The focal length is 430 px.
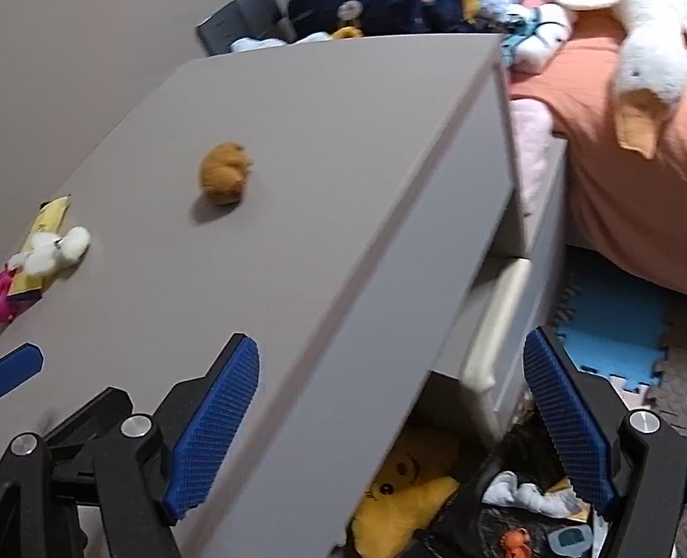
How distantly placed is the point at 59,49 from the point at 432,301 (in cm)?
56.5

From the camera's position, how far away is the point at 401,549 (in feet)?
2.321

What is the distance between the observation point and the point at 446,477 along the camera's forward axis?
29.98 inches

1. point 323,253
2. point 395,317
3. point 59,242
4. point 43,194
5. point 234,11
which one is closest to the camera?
point 323,253

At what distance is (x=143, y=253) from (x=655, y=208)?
0.781 meters

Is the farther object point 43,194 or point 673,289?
point 673,289

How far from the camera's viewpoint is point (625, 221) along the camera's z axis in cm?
68.0

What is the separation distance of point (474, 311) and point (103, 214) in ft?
1.467

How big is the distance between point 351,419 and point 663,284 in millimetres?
830

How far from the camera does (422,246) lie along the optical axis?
0.283 m

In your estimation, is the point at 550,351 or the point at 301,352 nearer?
the point at 550,351

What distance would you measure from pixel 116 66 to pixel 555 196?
72.2 centimetres

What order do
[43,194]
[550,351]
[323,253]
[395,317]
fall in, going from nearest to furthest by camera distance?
[550,351] < [323,253] < [395,317] < [43,194]

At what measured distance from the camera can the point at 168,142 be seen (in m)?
0.412

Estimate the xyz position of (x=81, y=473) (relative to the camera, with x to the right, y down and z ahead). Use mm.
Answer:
(-55, 42, 71)

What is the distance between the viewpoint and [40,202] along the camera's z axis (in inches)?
18.89

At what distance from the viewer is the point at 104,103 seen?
511 millimetres

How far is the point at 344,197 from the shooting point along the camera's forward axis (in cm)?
25.7

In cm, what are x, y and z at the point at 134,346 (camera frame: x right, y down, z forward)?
(-13.5, 4.6, 25.3)

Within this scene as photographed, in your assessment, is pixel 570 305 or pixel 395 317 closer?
pixel 395 317

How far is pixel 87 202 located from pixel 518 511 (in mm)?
855

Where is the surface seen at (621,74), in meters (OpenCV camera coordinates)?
(0.447, -0.323, 0.529)

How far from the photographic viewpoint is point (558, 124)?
24.93 inches
